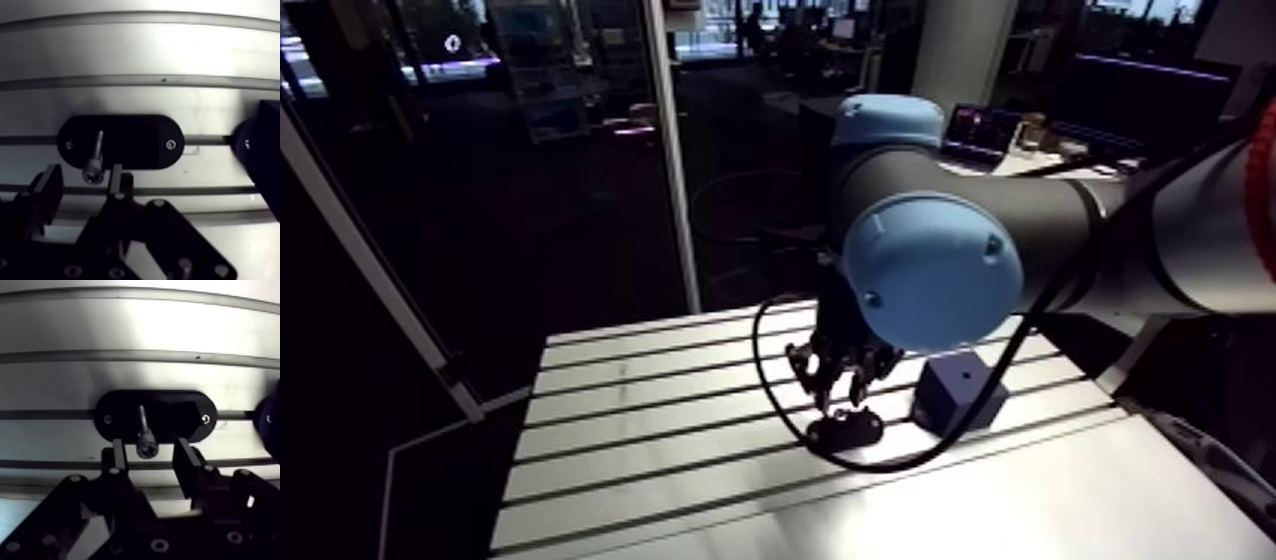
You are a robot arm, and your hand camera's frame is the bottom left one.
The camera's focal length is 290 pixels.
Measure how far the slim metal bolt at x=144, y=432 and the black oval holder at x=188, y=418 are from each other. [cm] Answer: 5.0 cm
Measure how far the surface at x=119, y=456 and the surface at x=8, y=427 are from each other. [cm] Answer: 12.9 cm
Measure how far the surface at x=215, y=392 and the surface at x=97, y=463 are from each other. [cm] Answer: 12.4 cm
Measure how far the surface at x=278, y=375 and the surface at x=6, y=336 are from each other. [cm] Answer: 23.9 cm
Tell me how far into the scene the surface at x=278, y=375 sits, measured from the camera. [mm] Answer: 242 mm
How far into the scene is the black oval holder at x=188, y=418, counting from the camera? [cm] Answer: 23.0 cm
